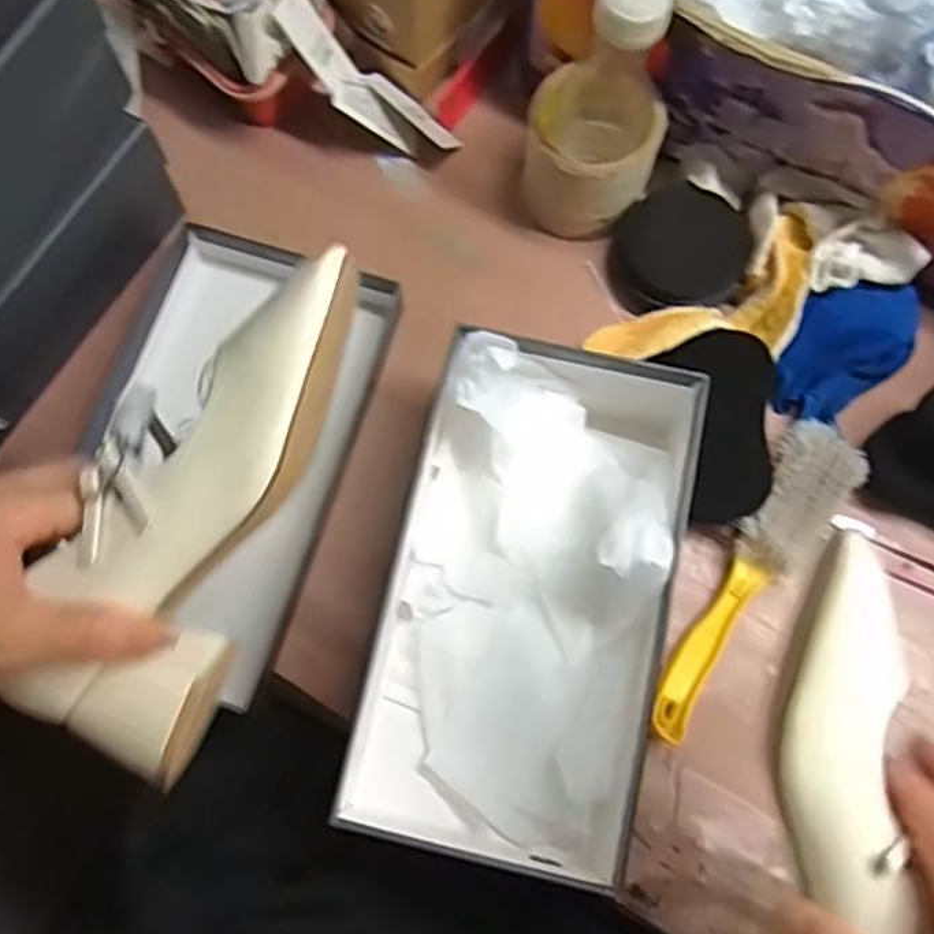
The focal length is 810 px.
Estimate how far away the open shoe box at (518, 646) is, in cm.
48.8
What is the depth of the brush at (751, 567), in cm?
52.3
